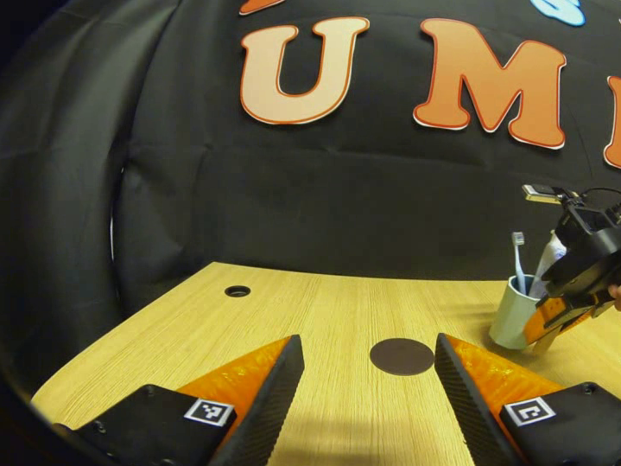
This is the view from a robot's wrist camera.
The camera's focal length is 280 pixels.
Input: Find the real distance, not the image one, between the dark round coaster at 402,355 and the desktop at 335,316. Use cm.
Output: 16.0 cm
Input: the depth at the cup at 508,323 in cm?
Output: 31.4 cm
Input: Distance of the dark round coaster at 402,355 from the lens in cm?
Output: 37.0 cm
